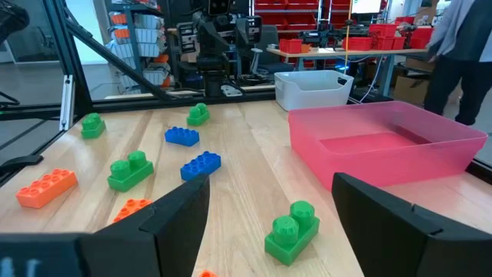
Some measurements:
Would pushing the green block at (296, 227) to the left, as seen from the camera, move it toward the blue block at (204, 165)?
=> yes
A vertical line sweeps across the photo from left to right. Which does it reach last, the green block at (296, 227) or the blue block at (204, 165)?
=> the green block
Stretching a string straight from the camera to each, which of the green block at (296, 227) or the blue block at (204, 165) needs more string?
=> the blue block
